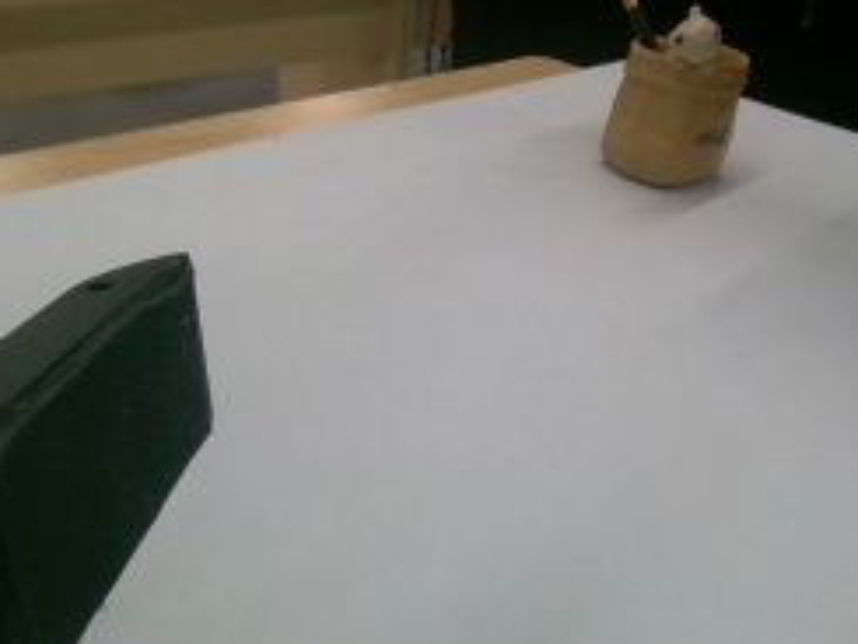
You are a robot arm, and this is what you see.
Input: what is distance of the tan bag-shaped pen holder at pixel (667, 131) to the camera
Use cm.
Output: 45.4 centimeters
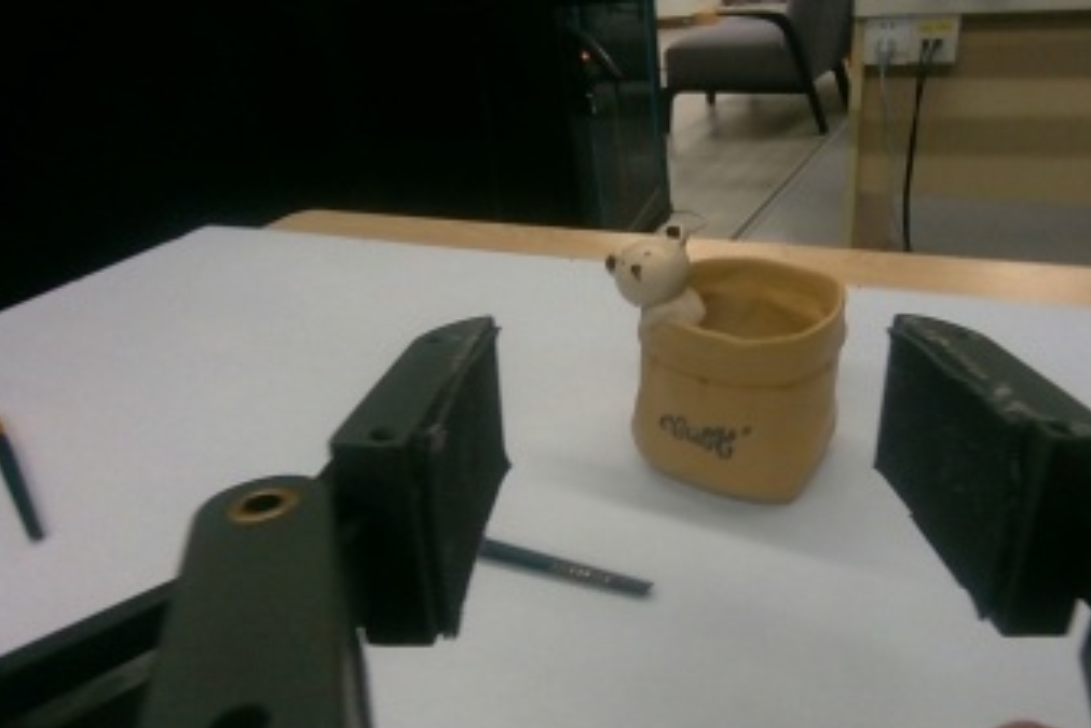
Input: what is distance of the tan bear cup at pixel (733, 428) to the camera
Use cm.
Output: 26.1 centimeters
